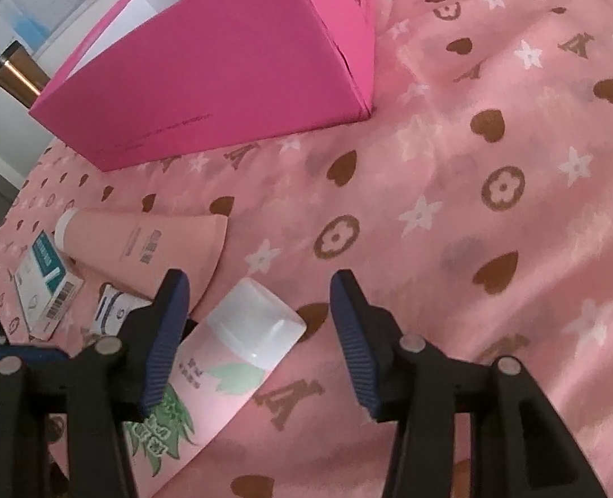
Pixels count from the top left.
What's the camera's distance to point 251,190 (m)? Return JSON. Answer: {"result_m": 0.20}
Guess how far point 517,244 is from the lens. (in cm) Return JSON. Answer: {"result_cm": 11}
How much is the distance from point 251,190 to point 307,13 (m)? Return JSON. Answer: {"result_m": 0.10}
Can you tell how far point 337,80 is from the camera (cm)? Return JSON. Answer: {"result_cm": 16}
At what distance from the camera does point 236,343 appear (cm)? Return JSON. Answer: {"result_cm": 12}
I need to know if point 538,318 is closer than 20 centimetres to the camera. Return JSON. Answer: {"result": true}
